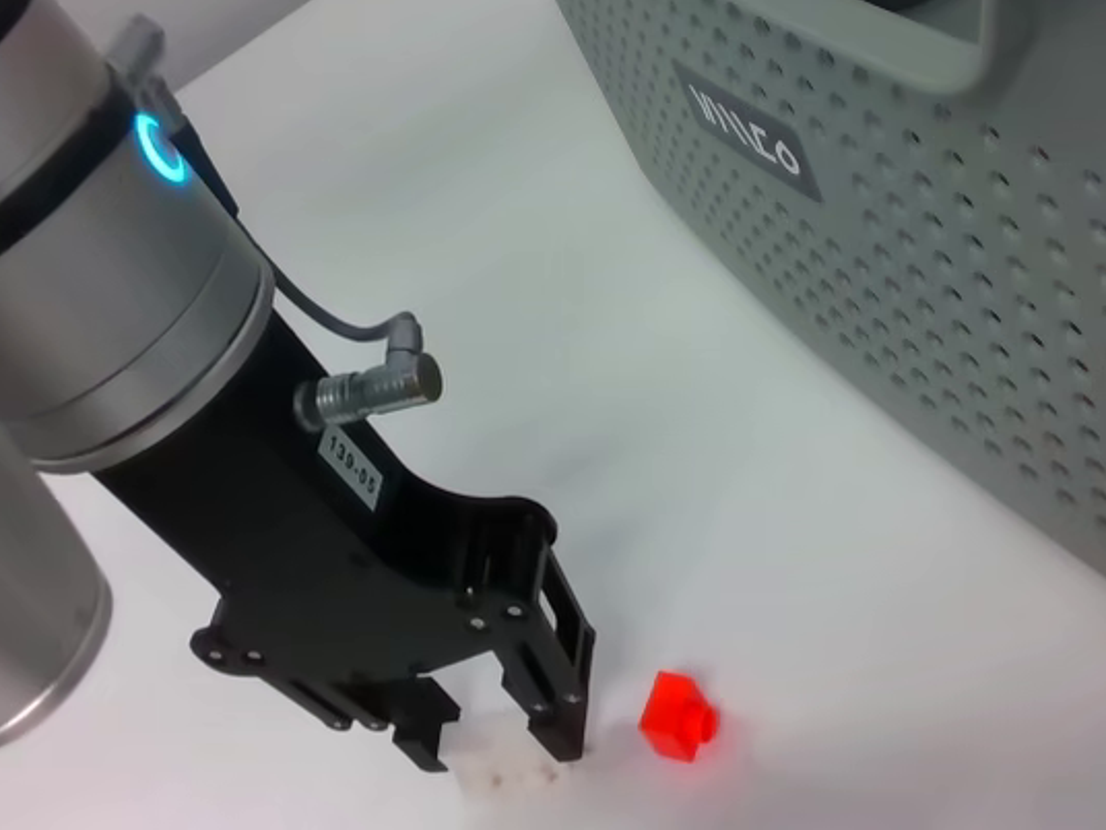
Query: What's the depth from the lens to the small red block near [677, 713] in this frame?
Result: 30.0cm
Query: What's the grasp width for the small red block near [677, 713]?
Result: 1.9cm
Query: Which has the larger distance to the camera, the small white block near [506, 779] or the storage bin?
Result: The small white block
